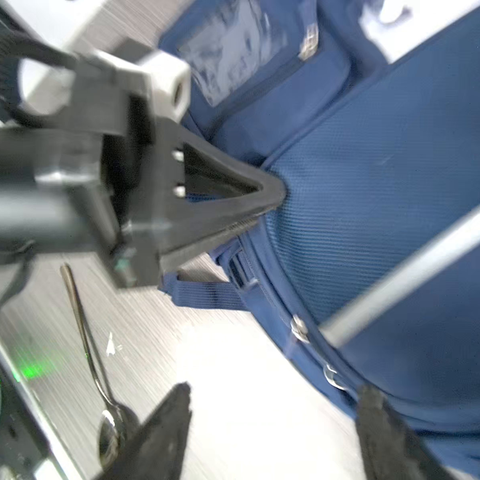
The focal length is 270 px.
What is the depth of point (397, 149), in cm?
16.6
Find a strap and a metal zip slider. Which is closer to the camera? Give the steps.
Strap: at (205, 295), depth ≈ 27.2 cm
Metal zip slider: at (309, 45), depth ≈ 19.3 cm
Comparison: 19.3 < 27.2
Closer: metal zip slider
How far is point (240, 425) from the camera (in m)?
0.255
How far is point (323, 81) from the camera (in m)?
0.186
